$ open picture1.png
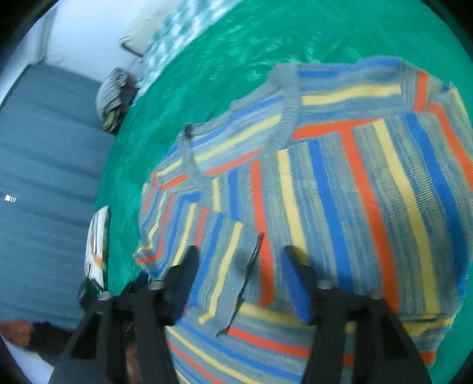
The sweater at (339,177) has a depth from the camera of 4 inches.
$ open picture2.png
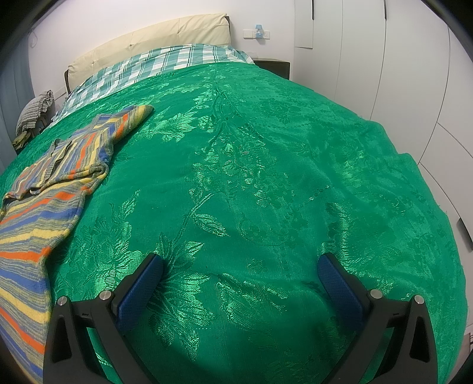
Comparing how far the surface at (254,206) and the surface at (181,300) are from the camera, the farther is the surface at (254,206).
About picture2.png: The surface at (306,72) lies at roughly 52 inches from the camera.
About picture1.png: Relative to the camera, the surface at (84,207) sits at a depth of 59 inches.
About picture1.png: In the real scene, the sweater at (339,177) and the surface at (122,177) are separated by 27 inches, point to point.
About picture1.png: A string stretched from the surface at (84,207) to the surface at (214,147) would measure 83 inches.
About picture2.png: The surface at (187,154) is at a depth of 6 inches.
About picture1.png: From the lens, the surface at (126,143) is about 28 inches away.
